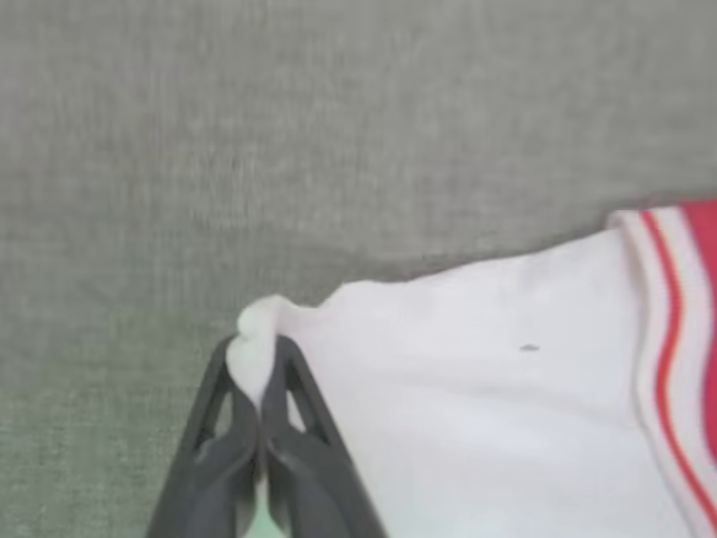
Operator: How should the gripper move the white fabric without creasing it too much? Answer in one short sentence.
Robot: Pinch it lightly by the edge, then lift and move it slowly.
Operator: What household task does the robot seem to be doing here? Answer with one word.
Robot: Folding
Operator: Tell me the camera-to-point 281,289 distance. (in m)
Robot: 0.150
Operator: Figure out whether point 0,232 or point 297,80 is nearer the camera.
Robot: point 0,232
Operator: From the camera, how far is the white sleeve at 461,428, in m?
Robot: 0.138
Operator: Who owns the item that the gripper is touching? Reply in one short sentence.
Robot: I can't tell who owns it from the photo.
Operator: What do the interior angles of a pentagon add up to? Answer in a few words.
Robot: 540 degrees
